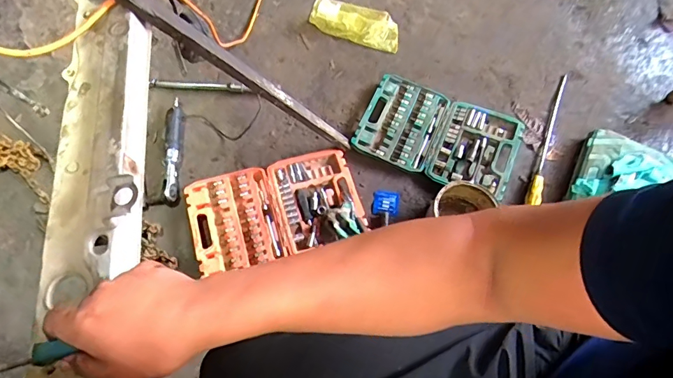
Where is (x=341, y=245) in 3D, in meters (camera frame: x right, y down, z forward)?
(0.005, 0.050, 0.384)

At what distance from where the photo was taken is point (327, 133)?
3.316ft

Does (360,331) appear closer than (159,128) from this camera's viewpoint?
Yes

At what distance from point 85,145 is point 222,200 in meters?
0.489

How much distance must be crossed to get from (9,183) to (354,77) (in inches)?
35.40

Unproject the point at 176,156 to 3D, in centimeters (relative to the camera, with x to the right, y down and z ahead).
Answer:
(-38.8, -8.0, 105.4)

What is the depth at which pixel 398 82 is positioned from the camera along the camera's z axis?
1.175 metres

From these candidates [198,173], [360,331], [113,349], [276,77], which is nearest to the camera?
[113,349]

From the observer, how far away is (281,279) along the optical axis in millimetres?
358

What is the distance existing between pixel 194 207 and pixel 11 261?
421 mm

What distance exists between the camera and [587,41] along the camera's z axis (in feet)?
4.177

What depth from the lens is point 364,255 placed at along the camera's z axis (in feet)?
1.216

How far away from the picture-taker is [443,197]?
107.6 centimetres

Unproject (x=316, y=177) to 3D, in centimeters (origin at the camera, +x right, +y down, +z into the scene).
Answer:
(-5.0, -2.8, 107.2)

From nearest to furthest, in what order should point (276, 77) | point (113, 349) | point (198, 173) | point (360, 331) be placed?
point (113, 349)
point (360, 331)
point (198, 173)
point (276, 77)

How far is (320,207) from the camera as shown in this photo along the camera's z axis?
3.352 feet

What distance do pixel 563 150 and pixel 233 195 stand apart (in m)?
0.862

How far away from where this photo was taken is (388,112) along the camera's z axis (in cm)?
114.2

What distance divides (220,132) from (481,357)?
87.2 cm

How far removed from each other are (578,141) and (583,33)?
0.365m

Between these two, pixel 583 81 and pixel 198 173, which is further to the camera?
pixel 583 81

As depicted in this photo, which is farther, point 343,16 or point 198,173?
point 343,16

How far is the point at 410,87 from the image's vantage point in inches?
46.01
